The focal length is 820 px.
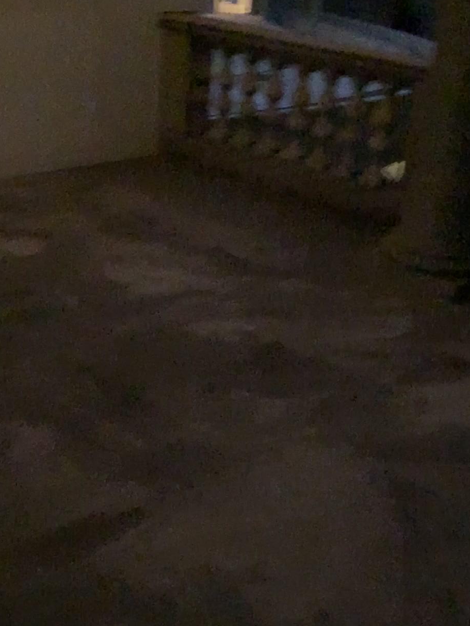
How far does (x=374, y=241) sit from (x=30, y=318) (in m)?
2.15

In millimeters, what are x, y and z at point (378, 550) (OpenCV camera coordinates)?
(405, 670, 2283)

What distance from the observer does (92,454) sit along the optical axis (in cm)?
258

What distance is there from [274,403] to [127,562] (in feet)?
3.23

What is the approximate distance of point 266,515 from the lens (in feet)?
7.84

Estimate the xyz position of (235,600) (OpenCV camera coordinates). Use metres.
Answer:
(0.00, 0.73, 2.06)

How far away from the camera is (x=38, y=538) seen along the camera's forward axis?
2206 mm

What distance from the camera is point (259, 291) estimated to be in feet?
12.9

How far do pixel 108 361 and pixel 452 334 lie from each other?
1.57 metres

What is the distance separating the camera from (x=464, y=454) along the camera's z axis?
9.13 ft

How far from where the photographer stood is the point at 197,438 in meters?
2.73

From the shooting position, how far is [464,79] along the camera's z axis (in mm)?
3894

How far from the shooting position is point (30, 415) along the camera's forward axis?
2751 mm

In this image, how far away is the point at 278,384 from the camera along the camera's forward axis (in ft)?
10.3

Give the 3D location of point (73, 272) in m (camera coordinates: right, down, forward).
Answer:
(-0.77, -0.19, 3.94)
